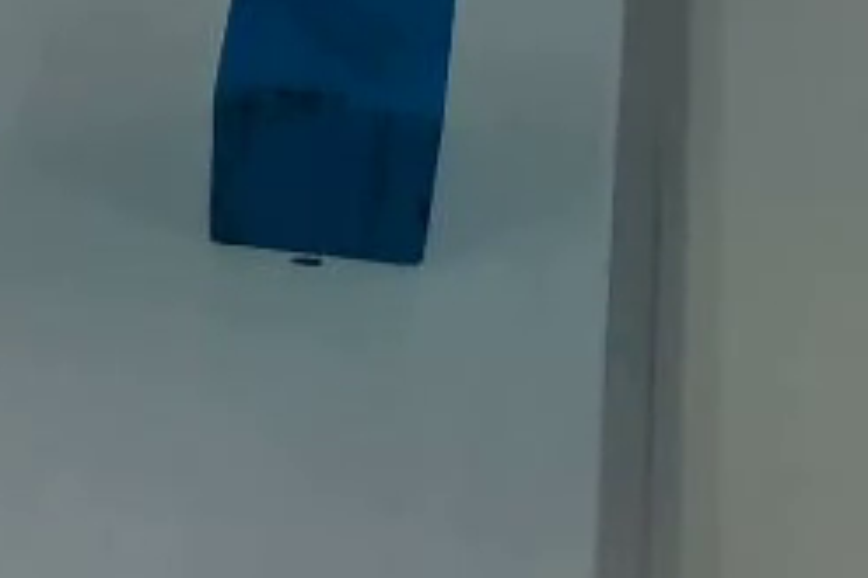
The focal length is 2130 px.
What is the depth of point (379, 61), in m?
0.45
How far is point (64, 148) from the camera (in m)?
0.50
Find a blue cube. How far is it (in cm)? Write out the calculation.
Location: (334, 99)
Edges: (214, 89), (443, 116)
Span in the image = sqrt((443 - 214)**2 + (116 - 89)**2) = 231 px
True span ~ 4.8 cm
Distance from the camera = focal length * true span / span in the image = 2130 * 4.8 / 231 = 44.3 cm
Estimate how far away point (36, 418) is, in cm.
45.2
